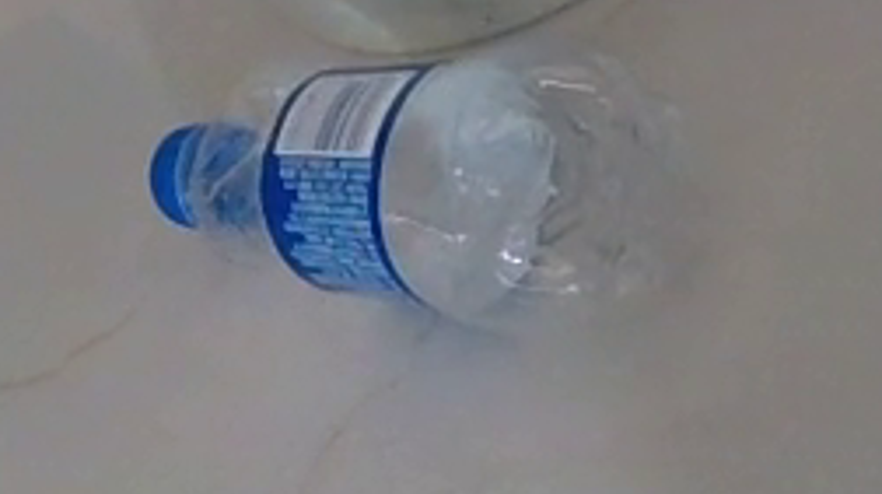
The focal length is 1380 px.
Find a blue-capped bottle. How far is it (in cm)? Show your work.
Pixel: (502, 187)
Endpoints: (406, 66), (433, 310)
Size in pixels = sqrt((433 - 406)**2 + (310 - 66)**2) = 245 px
True size ~ 5.4 cm
Depth = focal length * true size / size in pixels = 1380 * 5.4 / 245 = 30.4 cm
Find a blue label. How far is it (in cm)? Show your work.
Pixel: (330, 134)
Endpoints: (335, 289), (345, 72)
Size in pixels = sqrt((345 - 335)**2 + (289 - 72)**2) = 217 px
True size ~ 5.0 cm
Depth = focal length * true size / size in pixels = 1380 * 5.0 / 217 = 31.8 cm
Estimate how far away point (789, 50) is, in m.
0.311
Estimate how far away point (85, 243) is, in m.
0.456
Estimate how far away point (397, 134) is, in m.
0.295
